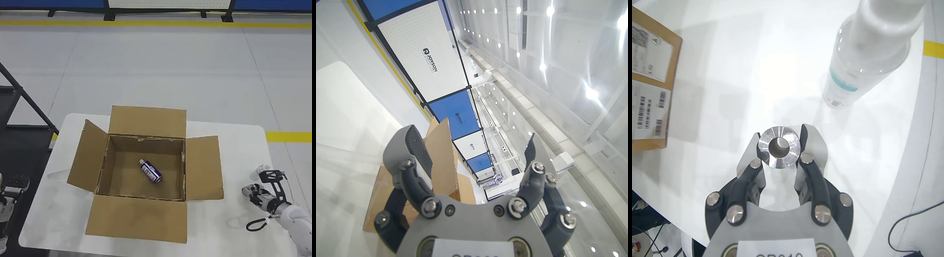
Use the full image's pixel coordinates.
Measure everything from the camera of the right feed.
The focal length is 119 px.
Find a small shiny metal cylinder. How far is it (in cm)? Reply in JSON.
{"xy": [790, 152], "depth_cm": 9.8}
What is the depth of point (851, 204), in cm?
6.5
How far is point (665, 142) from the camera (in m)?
0.23
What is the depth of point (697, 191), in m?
0.22
